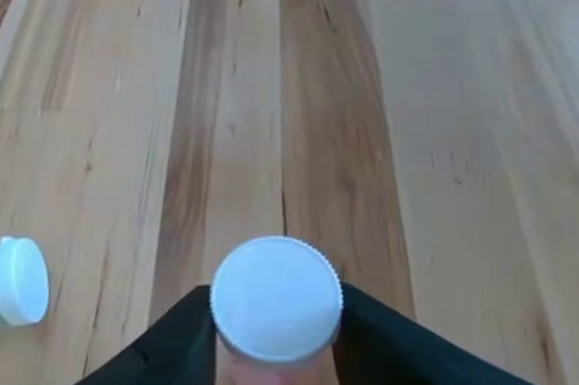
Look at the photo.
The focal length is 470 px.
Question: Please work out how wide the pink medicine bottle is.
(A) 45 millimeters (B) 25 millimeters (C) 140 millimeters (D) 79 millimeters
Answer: B

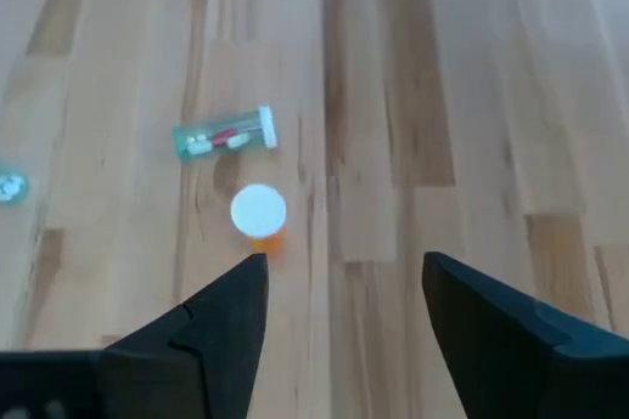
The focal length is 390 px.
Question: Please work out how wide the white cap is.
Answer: 27 millimeters

